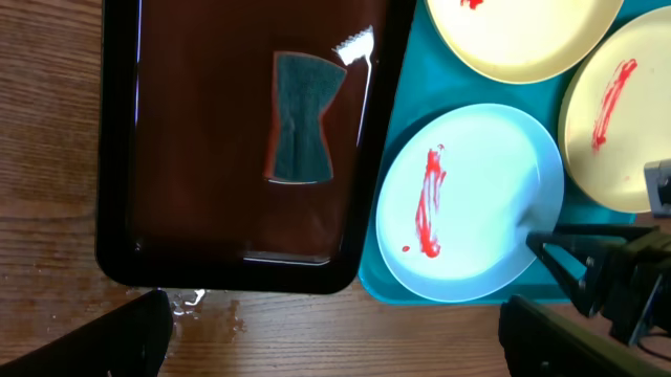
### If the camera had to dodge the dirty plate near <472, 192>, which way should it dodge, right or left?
Left.

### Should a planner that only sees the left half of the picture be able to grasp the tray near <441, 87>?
No.

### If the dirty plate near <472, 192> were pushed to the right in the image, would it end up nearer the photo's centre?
No.

